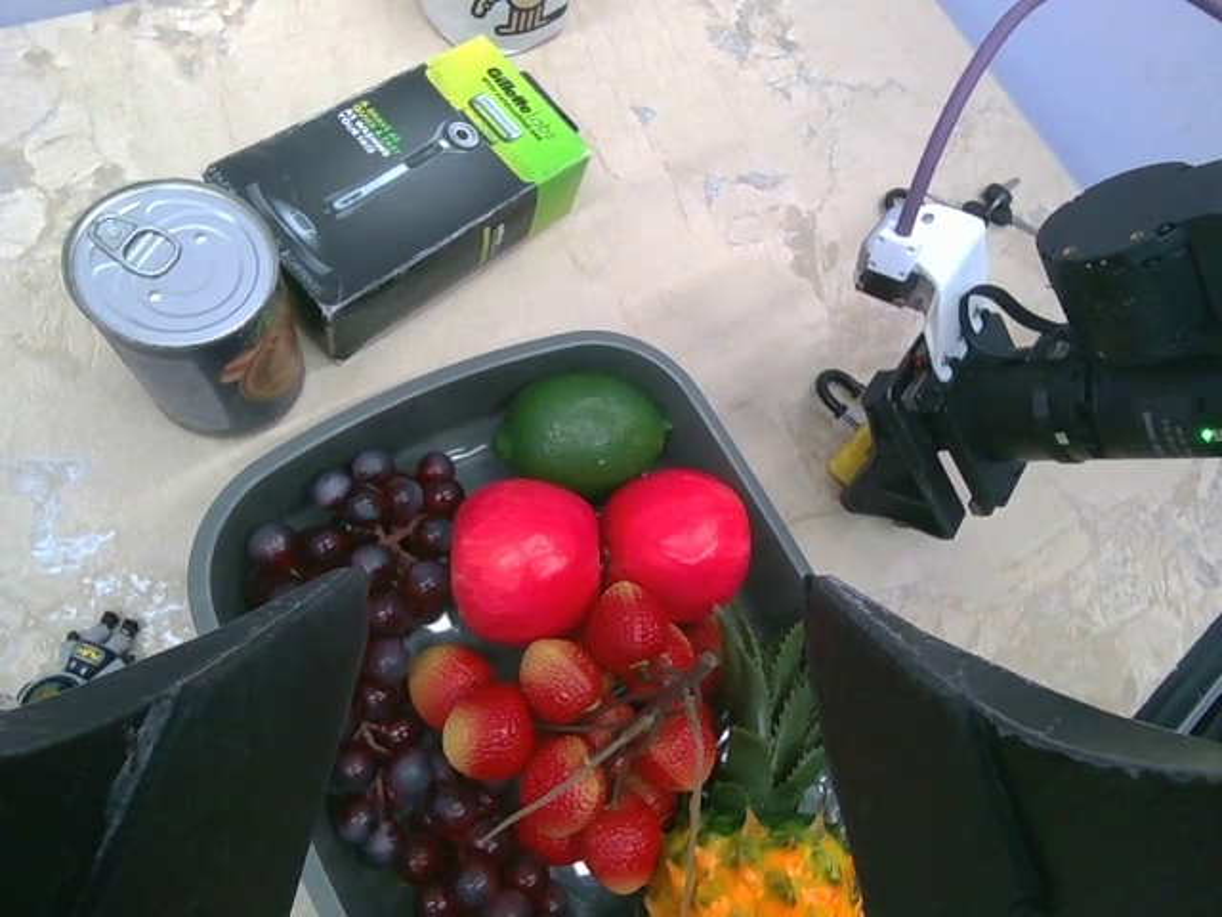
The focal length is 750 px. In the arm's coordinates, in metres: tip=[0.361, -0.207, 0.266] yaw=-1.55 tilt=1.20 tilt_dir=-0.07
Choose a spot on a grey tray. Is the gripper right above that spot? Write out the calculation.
Grey tray: at (451, 409)
Spot straight below the gripper: (482, 671)
Gap right in the image ~ -0.023 m
Gap up in the image ~ 0.127 m
Image right, in the arm's axes = (cos(yaw), sin(yaw)) = (cos(-1.55), sin(-1.55)) = (0.021, -1.000)
Image up, in the arm's axes = (-sin(yaw), cos(yaw)) = (1.000, 0.021)
Move = gap right * image right + gap up * image up = -0.023 * (0.021, -1.000) + 0.127 * (1.000, 0.021) = (0.127, 0.026) m
Goal = tip + move = (0.361, -0.207) + (0.127, 0.026) = (0.488, -0.181) m
Distance to move = sqrt(0.127**2 + 0.026**2) = 0.130 m
Lined up (within 0.02 m)? 0.130 >= 0.02, so no
